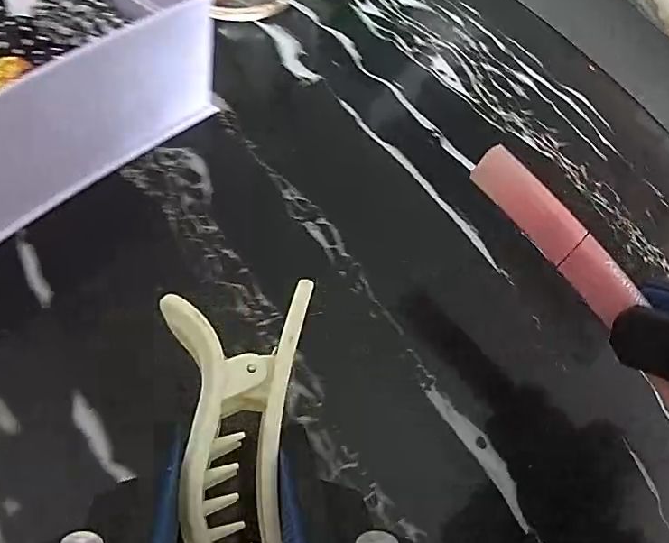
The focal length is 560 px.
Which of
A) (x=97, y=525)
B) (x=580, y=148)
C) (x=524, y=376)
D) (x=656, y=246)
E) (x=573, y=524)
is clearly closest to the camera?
(x=97, y=525)

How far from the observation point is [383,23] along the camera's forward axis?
0.962 feet

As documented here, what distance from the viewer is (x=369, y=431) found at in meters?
0.165

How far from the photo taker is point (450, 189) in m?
0.229

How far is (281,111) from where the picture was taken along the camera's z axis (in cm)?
23.4

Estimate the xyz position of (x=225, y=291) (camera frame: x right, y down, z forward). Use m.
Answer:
(-0.036, 0.007, 0.181)

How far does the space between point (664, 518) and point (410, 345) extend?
0.125m

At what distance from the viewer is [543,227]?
0.165 meters

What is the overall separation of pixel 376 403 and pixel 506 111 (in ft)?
0.578

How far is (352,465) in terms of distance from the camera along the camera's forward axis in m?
0.158

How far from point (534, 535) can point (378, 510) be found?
55 mm

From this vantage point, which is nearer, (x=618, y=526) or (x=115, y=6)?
(x=618, y=526)

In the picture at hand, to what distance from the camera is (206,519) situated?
0.335 feet

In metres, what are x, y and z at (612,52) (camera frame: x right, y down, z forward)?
(0.271, -0.203, 0.449)

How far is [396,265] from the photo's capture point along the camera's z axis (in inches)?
7.92

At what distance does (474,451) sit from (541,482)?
2.8 cm

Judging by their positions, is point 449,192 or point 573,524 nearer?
point 573,524

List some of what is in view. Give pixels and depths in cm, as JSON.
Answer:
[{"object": "cream hair clip", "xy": [234, 434], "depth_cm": 10.9}, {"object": "black marble table", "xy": [405, 189], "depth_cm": 22.3}, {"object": "open lilac box", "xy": [9, 155], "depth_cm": 15.2}]
